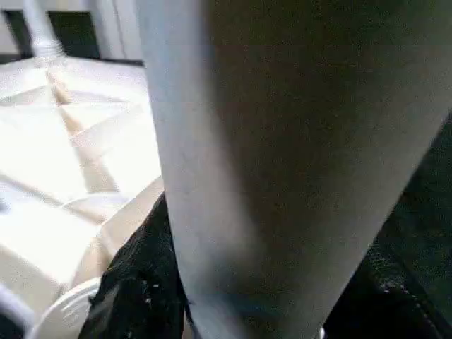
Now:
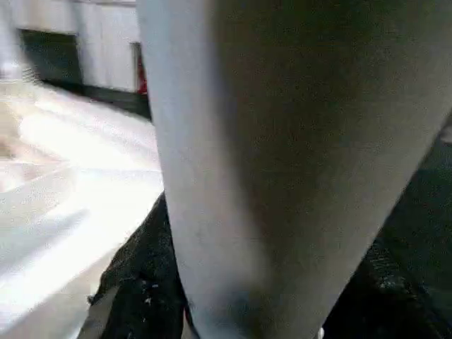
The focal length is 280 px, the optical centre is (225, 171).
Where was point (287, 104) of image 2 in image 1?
on the gripper
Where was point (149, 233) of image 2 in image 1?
on the gripper
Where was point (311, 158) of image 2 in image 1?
on the gripper
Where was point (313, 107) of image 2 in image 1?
on the gripper
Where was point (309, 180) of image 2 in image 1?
on the gripper
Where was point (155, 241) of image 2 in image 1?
on the gripper
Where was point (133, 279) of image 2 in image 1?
on the gripper
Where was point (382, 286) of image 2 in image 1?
on the gripper
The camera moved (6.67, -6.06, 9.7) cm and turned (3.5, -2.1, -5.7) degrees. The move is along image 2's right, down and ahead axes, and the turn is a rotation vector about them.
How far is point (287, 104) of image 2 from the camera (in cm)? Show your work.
Match in image 1: it moves with the camera, so can't triangulate
Depth ≈ 3.8 cm
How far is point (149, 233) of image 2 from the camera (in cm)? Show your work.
Match in image 1: it moves with the camera, so can't triangulate
Depth ≈ 7.6 cm
